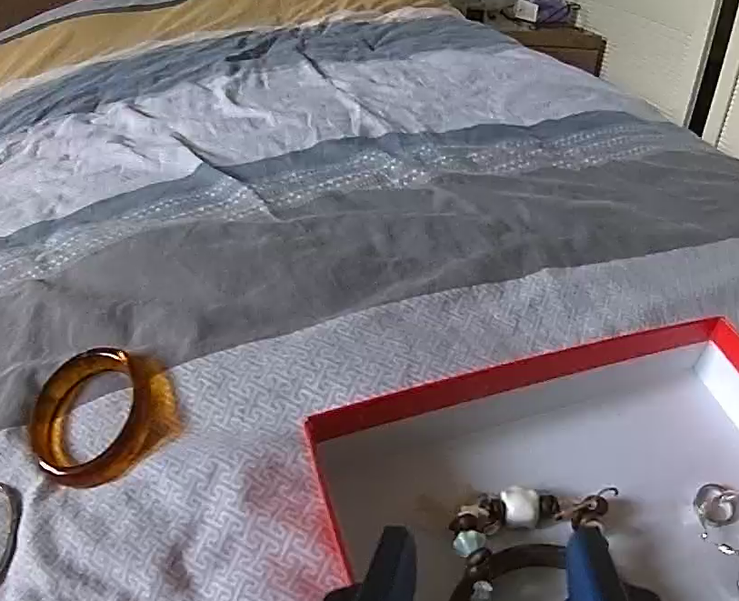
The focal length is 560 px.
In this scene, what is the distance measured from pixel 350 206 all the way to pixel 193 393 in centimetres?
18.5

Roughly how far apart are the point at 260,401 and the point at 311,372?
28 millimetres

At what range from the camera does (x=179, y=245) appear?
0.37 meters

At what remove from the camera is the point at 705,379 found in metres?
0.24

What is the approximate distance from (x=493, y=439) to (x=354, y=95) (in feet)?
1.67

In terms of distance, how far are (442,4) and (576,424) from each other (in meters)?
1.23

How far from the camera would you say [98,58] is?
3.163 feet

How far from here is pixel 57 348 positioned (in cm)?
29.8

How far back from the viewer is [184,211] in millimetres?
410

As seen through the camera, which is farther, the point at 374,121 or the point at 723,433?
the point at 374,121

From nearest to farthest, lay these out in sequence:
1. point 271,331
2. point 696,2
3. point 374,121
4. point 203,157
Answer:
point 271,331
point 203,157
point 374,121
point 696,2

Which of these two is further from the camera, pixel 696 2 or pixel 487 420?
pixel 696 2

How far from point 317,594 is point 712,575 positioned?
0.513 ft

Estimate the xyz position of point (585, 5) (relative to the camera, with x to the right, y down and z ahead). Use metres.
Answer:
(0.630, -0.990, 1.542)

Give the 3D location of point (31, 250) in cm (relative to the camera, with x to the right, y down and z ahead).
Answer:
(-28.2, -5.3, 40.1)

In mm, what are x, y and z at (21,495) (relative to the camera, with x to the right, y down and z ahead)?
(-177, 83, 225)

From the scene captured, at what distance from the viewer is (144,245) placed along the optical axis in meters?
0.38

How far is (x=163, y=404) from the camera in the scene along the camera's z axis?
10.15 inches

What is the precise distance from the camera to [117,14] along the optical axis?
106.0 cm

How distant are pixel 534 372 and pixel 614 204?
239 mm

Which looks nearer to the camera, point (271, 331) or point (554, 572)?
point (554, 572)

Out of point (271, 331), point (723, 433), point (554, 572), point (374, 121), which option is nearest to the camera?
point (554, 572)

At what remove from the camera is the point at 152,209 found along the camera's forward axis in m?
0.42
